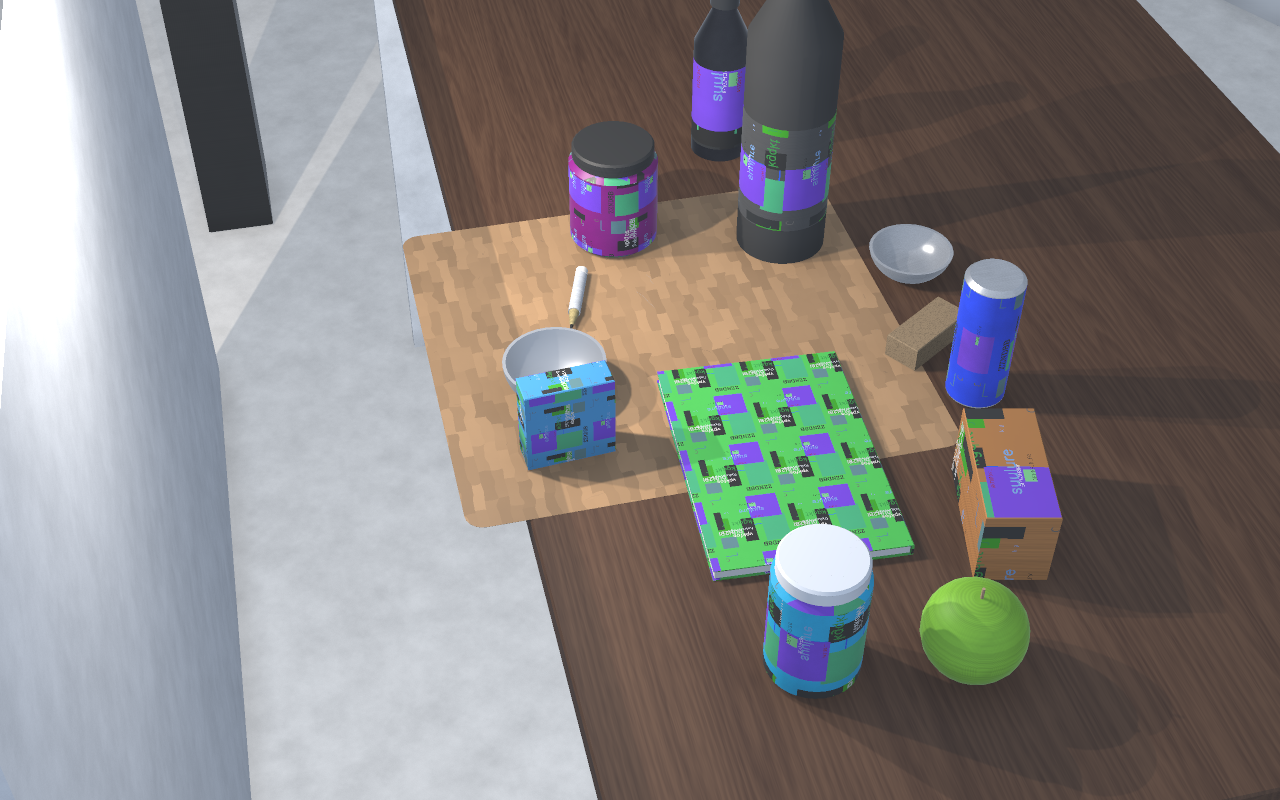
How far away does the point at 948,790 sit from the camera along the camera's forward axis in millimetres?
1164

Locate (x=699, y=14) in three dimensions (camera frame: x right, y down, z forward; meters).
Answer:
(0.072, -0.467, 1.975)

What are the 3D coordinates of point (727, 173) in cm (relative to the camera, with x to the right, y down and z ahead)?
(9.3, -24.0, 172.8)

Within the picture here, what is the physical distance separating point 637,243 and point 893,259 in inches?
9.99

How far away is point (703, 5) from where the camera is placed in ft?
6.532

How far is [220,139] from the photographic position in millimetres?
2815

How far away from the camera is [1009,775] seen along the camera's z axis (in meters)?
1.174

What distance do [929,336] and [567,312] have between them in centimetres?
34.1

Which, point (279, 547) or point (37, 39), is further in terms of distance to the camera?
point (279, 547)

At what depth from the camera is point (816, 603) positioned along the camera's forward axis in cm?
114.8

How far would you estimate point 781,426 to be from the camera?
1424 millimetres

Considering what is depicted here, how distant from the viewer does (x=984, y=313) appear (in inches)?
54.46

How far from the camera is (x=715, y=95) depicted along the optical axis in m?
1.690

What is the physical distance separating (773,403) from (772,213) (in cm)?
22.4

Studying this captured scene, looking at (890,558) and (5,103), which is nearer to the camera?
(5,103)

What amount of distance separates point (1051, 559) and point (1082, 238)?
1.551ft

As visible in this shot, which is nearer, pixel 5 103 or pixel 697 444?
pixel 5 103
